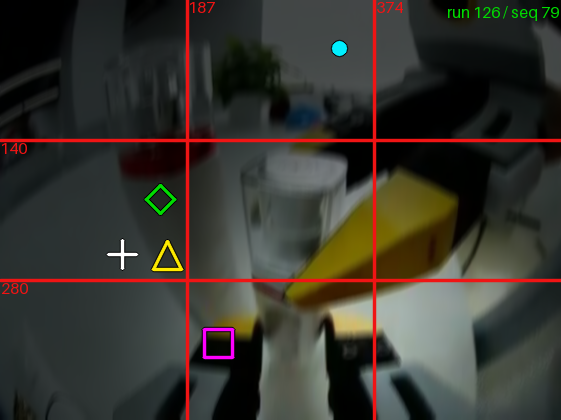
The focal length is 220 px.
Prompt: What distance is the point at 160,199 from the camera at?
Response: approx. 7.4 cm

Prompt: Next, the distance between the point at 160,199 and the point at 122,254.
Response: approx. 19.4 cm

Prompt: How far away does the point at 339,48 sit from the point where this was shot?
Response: approx. 159.5 cm

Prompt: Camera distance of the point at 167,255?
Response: approx. 8.9 cm

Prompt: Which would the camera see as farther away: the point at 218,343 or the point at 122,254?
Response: the point at 122,254

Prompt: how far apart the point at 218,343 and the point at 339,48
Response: approx. 222.3 cm

